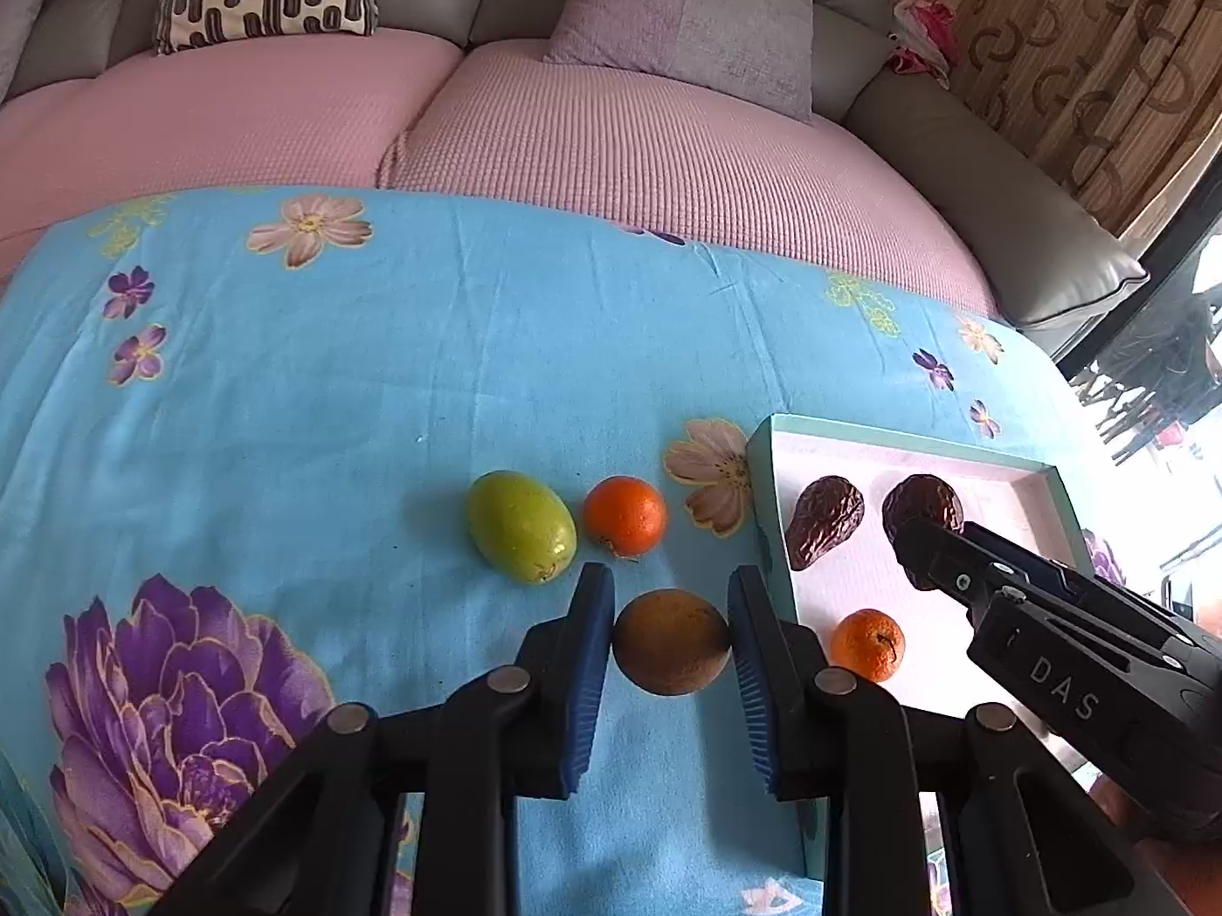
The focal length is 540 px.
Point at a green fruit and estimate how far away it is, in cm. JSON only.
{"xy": [521, 522], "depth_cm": 20.0}
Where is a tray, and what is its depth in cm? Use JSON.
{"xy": [1011, 494], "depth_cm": 36.8}
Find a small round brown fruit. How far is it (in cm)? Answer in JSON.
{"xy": [672, 640], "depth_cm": 10.7}
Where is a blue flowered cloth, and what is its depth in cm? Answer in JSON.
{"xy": [230, 411], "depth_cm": 20.0}
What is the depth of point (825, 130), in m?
0.74
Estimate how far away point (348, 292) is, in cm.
26.3
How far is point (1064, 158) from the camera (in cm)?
73.1
